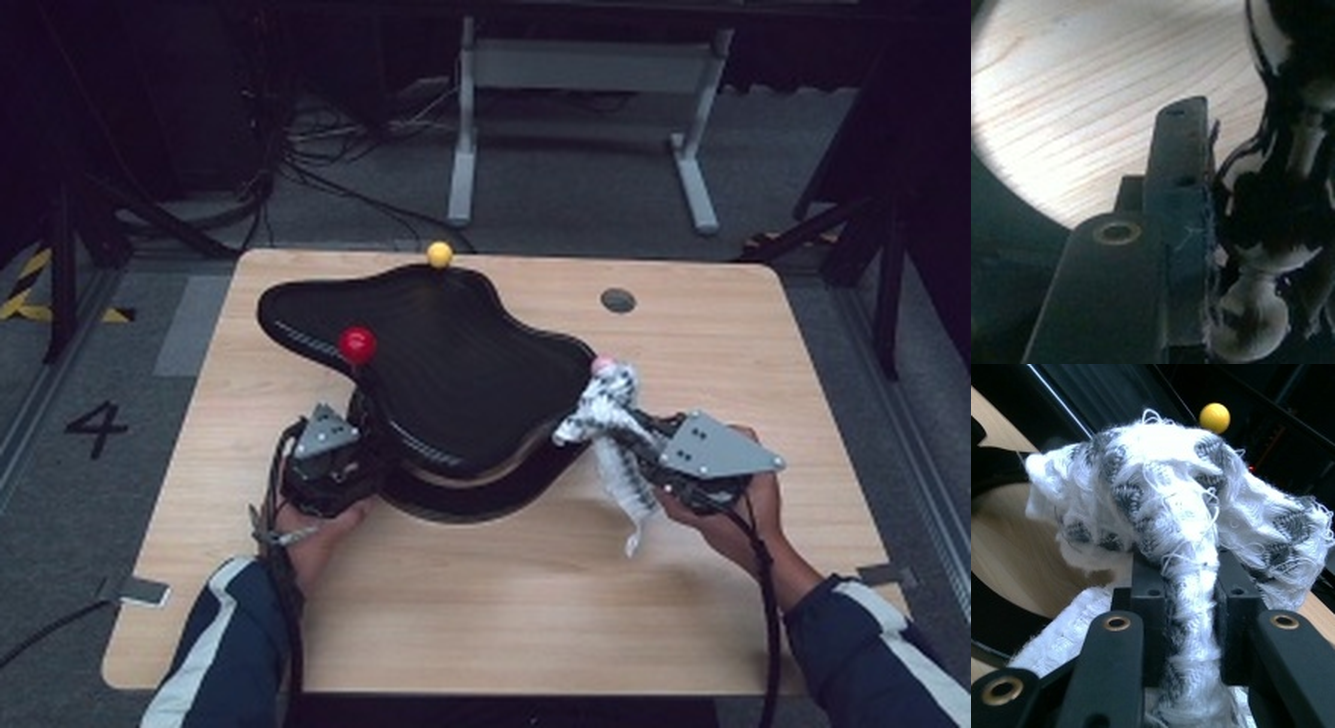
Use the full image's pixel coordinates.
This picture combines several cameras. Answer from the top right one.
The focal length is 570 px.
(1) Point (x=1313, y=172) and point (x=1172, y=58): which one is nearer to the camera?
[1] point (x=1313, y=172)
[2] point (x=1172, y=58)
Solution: 1
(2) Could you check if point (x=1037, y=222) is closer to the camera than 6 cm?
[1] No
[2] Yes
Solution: 1
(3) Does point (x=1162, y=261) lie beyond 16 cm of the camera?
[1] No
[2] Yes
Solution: 1
